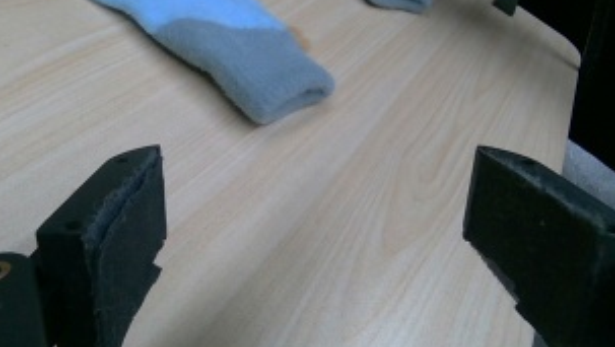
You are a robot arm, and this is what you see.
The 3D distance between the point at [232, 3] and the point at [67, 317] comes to 19.4 cm.
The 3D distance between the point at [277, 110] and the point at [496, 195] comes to 11.4 cm.
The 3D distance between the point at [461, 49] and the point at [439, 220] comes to 16.5 cm.
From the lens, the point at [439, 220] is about 20.8 cm away.
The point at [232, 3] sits 22.5 cm from the camera.
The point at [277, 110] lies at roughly 18.9 cm from the camera.
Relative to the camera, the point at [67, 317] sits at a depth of 6.6 cm.
